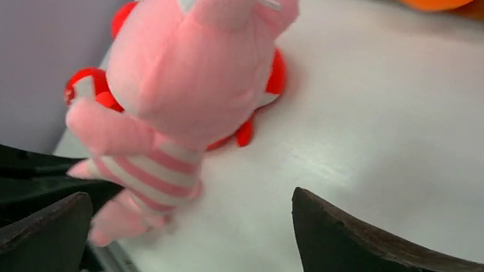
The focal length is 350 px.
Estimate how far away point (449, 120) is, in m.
0.337
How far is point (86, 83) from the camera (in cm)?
63.3
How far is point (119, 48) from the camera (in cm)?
18.7
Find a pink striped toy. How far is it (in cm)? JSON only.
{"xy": [192, 57], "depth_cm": 17.7}
